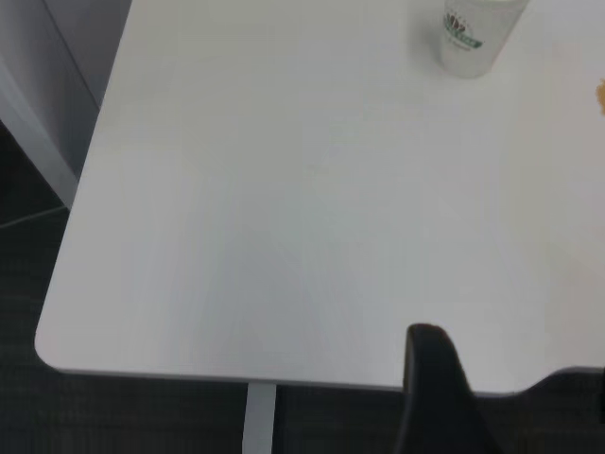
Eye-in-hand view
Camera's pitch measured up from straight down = 29 deg
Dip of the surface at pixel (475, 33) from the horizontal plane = 85 deg
